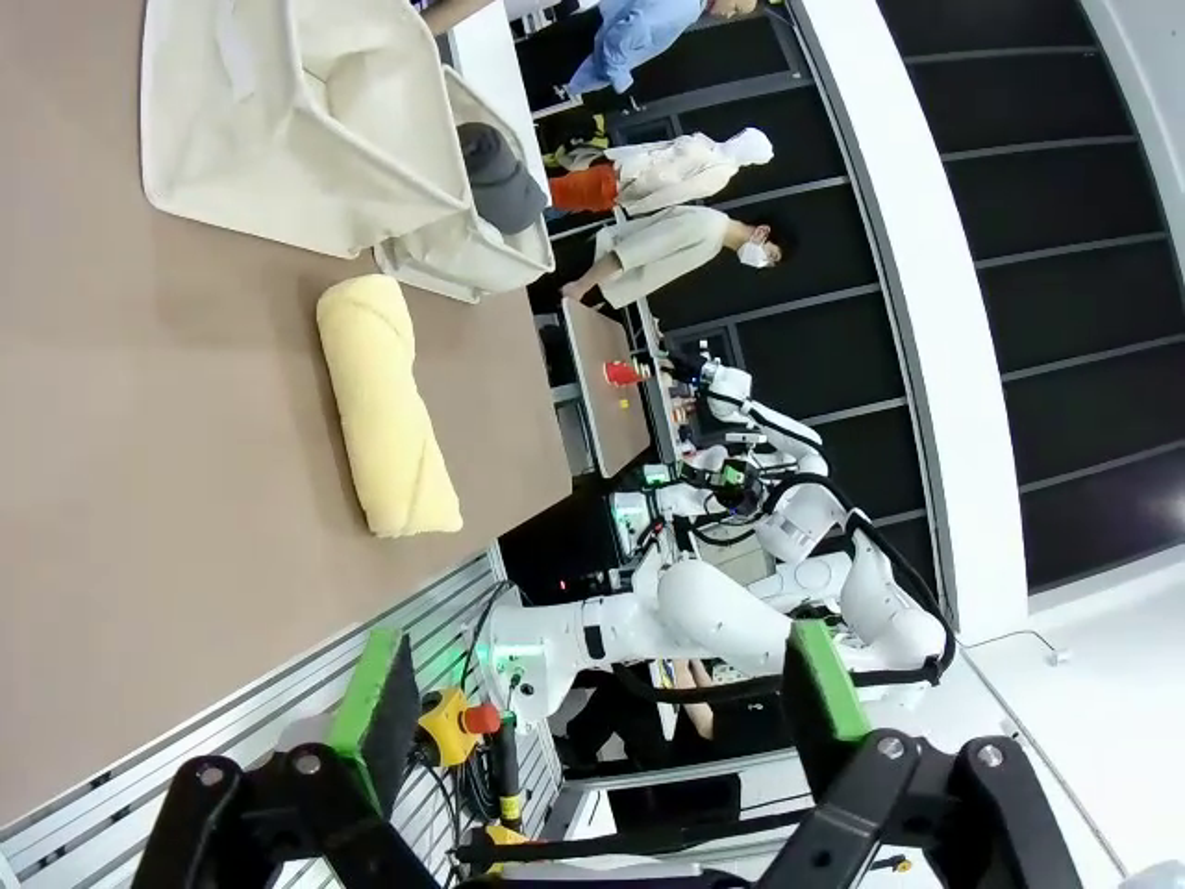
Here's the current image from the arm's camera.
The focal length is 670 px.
The segment joining the yellow towel located at 367,341 and the grey towel located at 508,199 has a length of 34 cm.
The physical width of the yellow towel located at 367,341 comes out to 7 cm.
The estimated depth of the yellow towel located at 367,341 from the camera is 51 cm.
The actual length of the yellow towel located at 367,341 is close to 21 cm.
